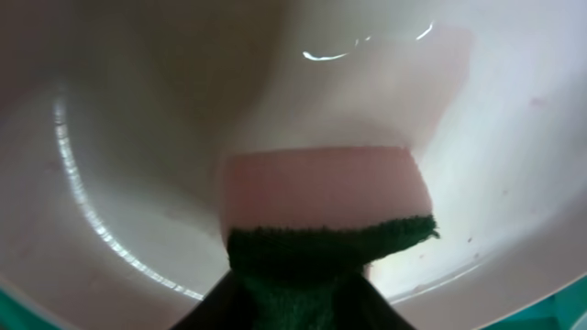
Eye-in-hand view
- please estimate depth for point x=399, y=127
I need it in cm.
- 8.4 centimetres
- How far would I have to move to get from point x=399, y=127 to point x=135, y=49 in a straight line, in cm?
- 6.8 centimetres
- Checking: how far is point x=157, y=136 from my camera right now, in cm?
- 7.3 centimetres
